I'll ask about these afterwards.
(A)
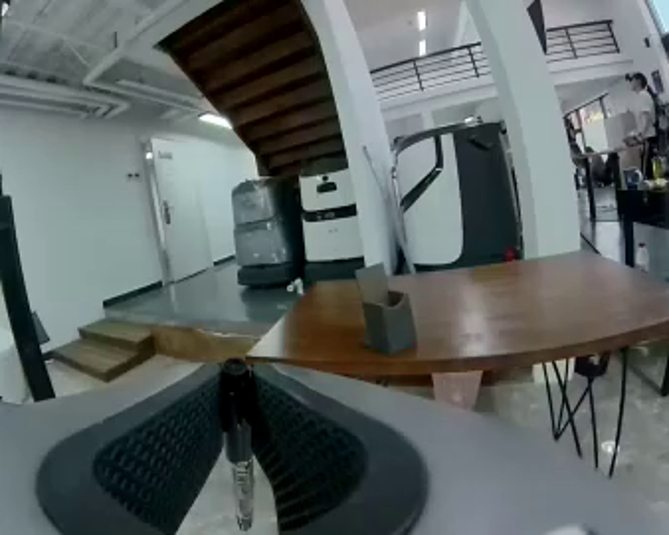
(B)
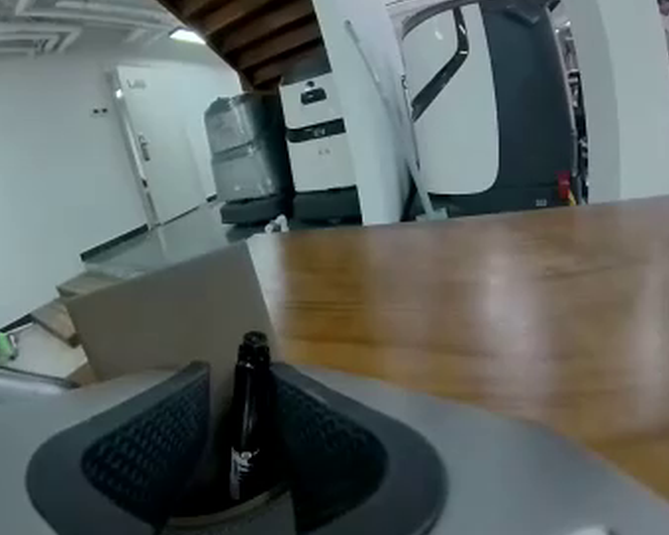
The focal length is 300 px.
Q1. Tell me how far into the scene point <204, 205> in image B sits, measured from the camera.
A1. 361 cm.

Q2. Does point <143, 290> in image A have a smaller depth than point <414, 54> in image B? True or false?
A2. False.

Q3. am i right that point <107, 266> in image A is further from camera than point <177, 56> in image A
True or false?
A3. True.

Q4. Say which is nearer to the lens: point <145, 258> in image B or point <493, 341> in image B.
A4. Point <493, 341> in image B.

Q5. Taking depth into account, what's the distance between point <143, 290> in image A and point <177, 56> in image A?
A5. 264 cm.

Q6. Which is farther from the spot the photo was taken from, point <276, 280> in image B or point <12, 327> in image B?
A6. Point <12, 327> in image B.

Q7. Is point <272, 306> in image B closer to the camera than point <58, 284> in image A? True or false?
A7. True.

